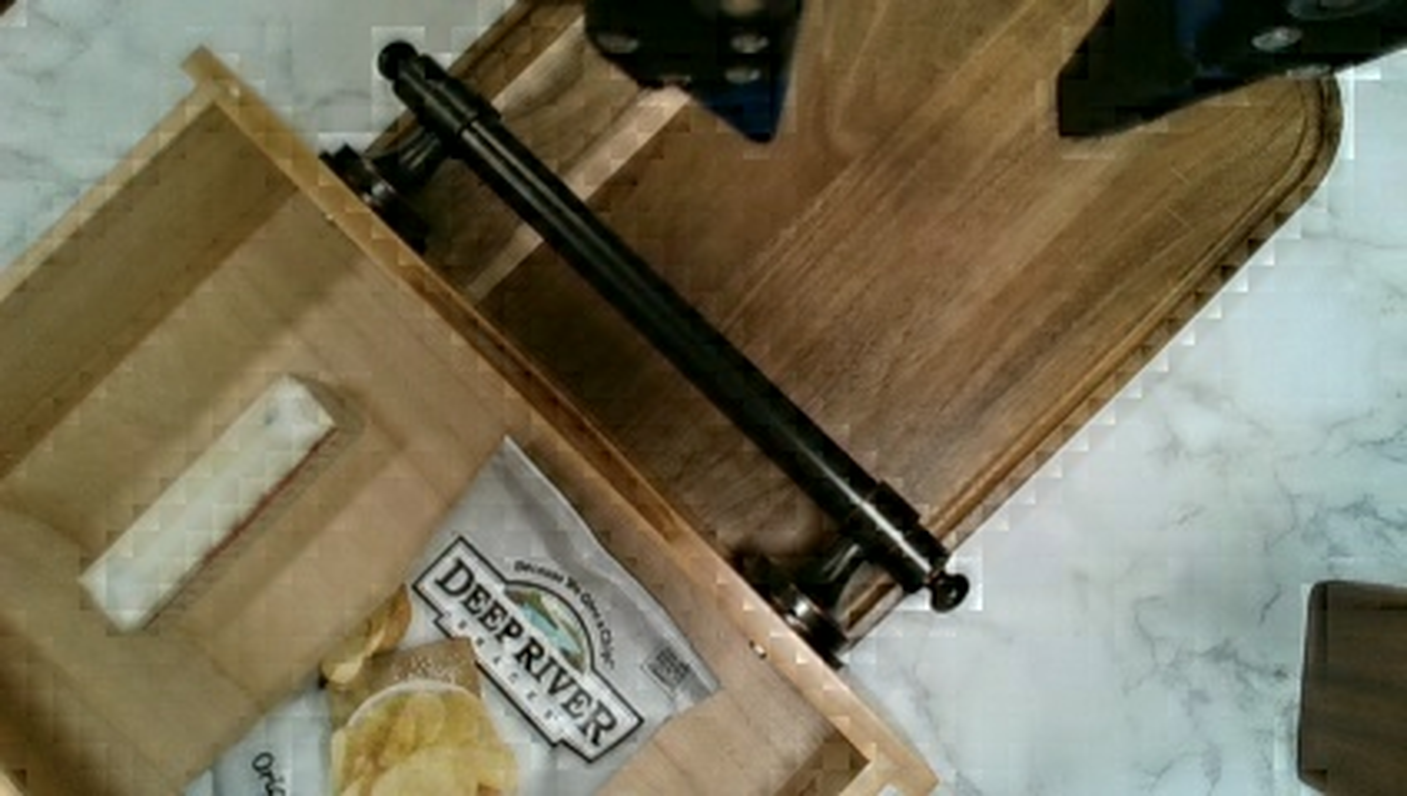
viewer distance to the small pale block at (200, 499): 40 cm
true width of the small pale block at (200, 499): 3 cm
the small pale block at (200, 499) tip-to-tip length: 11 cm
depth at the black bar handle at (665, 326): 38 cm
